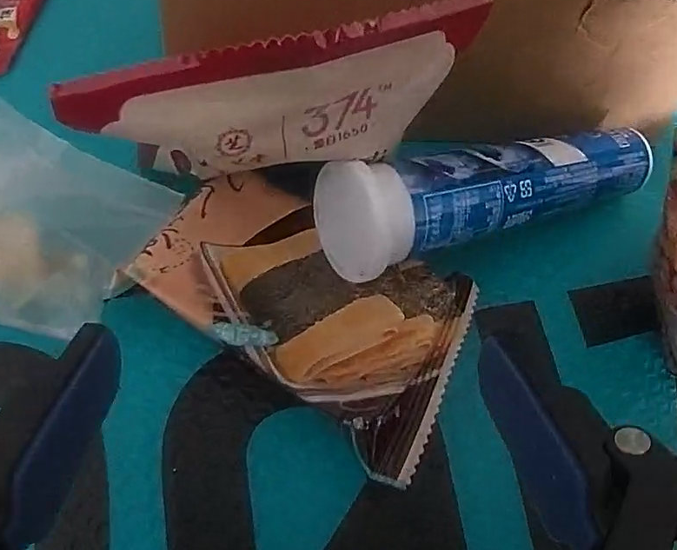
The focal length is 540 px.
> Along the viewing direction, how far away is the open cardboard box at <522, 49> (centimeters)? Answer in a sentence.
The open cardboard box at <522, 49> is at a depth of 16.6 cm.
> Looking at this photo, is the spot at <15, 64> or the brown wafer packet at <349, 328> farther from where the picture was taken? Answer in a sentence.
Measured from the camera, the farther of the spot at <15, 64> and the brown wafer packet at <349, 328> is the spot at <15, 64>.
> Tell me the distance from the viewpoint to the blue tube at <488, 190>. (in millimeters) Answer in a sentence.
From where the picture was taken, the blue tube at <488, 190> is about 146 mm away.
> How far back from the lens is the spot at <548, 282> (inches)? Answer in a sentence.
Relative to the camera, the spot at <548, 282> sits at a depth of 7.3 in.
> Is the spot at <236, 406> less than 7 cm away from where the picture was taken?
no
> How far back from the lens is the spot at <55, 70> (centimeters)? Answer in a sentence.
The spot at <55, 70> appears at a camera distance of 21.2 cm.
